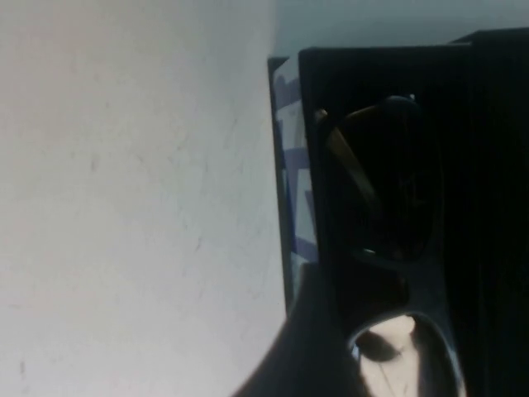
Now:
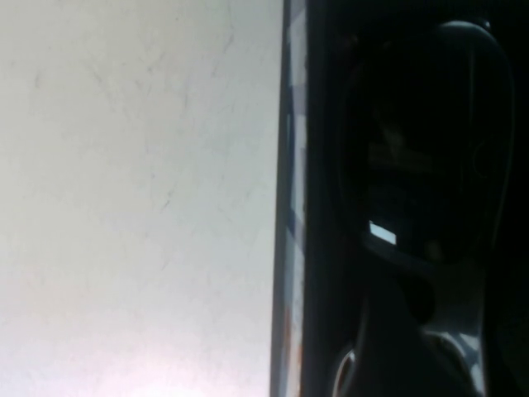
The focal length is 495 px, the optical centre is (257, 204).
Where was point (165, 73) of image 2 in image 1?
[189, 149]
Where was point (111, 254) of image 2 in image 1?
[159, 292]
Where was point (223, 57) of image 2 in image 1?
[231, 134]
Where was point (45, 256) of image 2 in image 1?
[105, 302]
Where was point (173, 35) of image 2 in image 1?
[193, 122]
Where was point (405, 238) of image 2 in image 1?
[380, 247]
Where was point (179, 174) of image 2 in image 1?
[206, 223]
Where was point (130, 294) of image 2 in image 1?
[175, 323]
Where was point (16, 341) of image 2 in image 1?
[85, 377]
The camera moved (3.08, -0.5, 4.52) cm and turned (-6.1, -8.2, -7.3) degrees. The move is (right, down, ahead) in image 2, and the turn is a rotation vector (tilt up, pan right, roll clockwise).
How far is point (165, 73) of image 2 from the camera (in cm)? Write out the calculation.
Match in image 1: (189, 149)
Lens distortion: small
Corrected for the turn = (189, 149) rotated by (6.1, 8.2, 7.3) degrees = (271, 92)
Shift in x = 271 - 165 = 106 px
Pixels from centre = 271 - 257 = 14 px
Depth = (focal length × move right - pixels from centre × move ahead) / shift = (495 × 3.08 - 14 × 4.52) / 106 = (1524.6 - 63.28) / 106 = 1461.32 / 106 = 13.8 cm
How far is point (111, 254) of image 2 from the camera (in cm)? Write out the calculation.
Match in image 1: (159, 292)
Lens distortion: small
Corrected for the turn = (159, 292) rotated by (6.1, 8.2, 7.3) degrees = (225, 229)
Shift in x = 225 - 111 = 114 px
Pixels from centre = 225 - 257 = -32 px
Depth = (focal length × move right - pixels from centre × move ahead) / shift = (495 × 3.08 - (-32) × 4.52) / 114 = (1524.6 - (-144.64)) / 114 = 1669.24 / 114 = 14.6 cm
